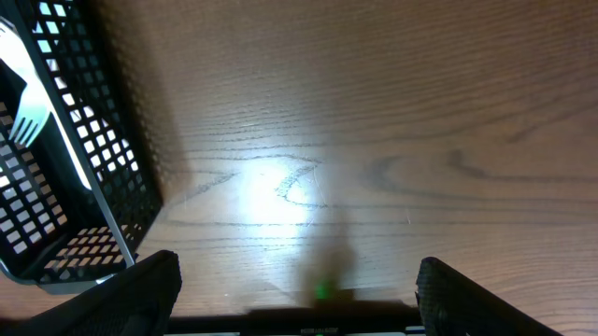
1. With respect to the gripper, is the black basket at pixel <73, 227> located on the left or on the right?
From what I can see, left.
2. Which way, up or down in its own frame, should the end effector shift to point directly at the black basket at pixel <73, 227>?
Move down.
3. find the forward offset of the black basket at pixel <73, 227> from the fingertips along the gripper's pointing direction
It's 19.9 centimetres.
